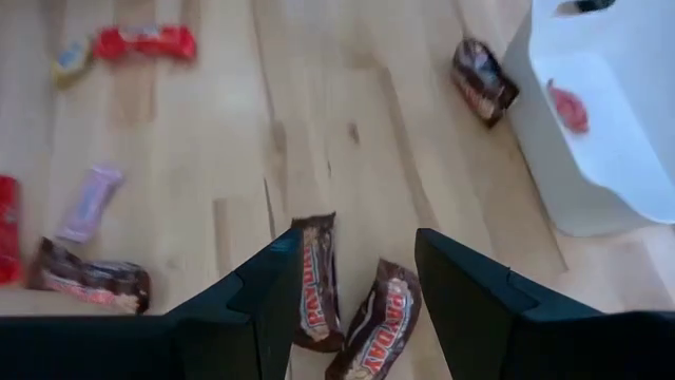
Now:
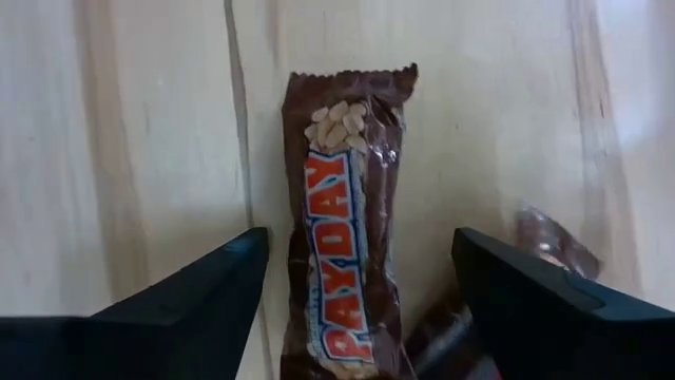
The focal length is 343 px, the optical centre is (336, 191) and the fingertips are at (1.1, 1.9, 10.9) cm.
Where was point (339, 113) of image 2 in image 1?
[309, 231]
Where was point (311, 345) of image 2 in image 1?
[302, 323]
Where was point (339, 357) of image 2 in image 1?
[312, 325]
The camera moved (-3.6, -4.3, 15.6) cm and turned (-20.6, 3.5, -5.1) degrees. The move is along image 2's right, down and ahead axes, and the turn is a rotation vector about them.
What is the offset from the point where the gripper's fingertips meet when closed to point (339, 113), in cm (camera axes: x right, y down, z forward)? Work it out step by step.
In image 1: (309, 231)
Lens distortion: small
With the camera's turn undone = (309, 231) rotated by (20.6, -3.5, 5.1) degrees = (289, 102)
Parallax in x = 289 − 339 = -50 px
Pixels from centre = 289 − 336 = -47 px
Depth = (focal length × move right − pixels from centre × move ahead) / parallax = (343 × (-3.6) − (-47) × 15.6) / (-50) = (-1234.8 − (-733.2)) / (-50) = -501.6 / (-50) = 10.0 cm
Right of the camera = (x − centre x) × depth / focal length = (339 − 336) × 10.0 / 343 = 0.1 cm
Down from the camera = (y − centre y) × depth / focal length = (113 − 191) × 10.0 / 343 = -2.3 cm
Offset = (right, down, depth) − fingertips = (0.1, -2.3, 10.0) − (1.1, 1.9, 10.9) = (-1.0, -4.2, -0.9) cm
If I closed now, would that point be between the fingertips? no
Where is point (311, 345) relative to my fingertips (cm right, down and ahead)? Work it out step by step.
In image 1: (302, 323)
Lens distortion: small
With the camera's turn undone = (302, 323) rotated by (20.6, -3.5, 5.1) degrees = (278, 190)
Parallax in y = 190 − 345 = -155 px
Pixels from centre = 190 − 191 = -1 px
Depth = (focal length × move down − pixels from centre × move ahead) / parallax = (343 × (-4.3) − (-1) × 15.6) / (-155) = (-1474.9 − (-15.6)) / (-155) = -1459.3 / (-155) = 9.4 cm
Right of the camera = (x − centre x) × depth / focal length = (311 − 336) × 9.4 / 343 = -0.7 cm
Down from the camera = (y − centre y) × depth / focal length = (345 − 191) × 9.4 / 343 = 4.2 cm
Offset = (right, down, depth) − fingertips = (-0.7, 4.2, 9.4) − (1.1, 1.9, 10.9) = (-1.8, 2.3, -1.5) cm
If I closed now, would that point be between the fingertips? maybe
